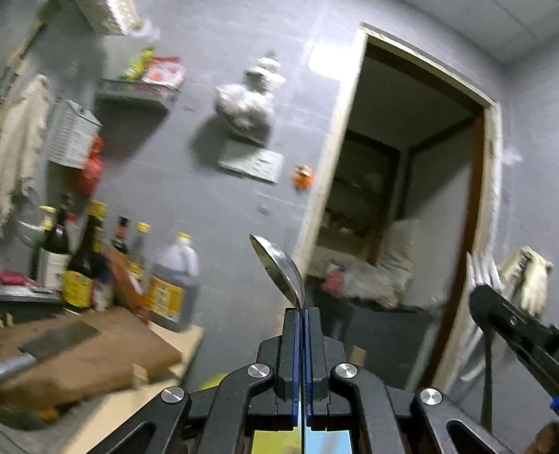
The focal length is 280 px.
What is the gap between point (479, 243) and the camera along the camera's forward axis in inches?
35.46

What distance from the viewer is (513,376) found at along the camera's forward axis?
60.2 centimetres

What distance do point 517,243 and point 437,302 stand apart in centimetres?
55.0

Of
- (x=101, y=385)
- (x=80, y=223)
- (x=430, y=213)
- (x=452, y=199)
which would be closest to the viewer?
(x=101, y=385)

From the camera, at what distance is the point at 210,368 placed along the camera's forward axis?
74.4 cm

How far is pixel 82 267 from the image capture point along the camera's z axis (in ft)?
1.728

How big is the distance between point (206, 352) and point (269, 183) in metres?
0.534

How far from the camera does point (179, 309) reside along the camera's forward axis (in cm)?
64.8

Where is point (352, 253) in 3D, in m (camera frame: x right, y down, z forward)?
(0.580, 0.206, 2.150)

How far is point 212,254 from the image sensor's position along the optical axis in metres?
0.764

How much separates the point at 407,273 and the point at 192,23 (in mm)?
1755

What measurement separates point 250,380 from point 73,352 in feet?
1.502

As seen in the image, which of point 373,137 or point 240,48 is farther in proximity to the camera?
point 373,137

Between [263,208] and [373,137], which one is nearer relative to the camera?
[263,208]

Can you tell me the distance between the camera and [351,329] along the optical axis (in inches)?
45.51

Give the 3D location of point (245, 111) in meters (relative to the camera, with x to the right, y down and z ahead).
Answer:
(-0.097, -0.316, 0.703)

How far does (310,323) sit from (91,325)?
538mm

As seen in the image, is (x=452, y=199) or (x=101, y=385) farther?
(x=452, y=199)

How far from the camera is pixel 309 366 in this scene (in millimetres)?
83

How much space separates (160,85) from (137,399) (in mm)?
751

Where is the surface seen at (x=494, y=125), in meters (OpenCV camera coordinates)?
(0.971, -0.494, 0.918)

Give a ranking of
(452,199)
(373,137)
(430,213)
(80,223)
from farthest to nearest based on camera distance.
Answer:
(373,137) > (430,213) > (452,199) > (80,223)

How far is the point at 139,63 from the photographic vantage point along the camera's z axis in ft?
2.187
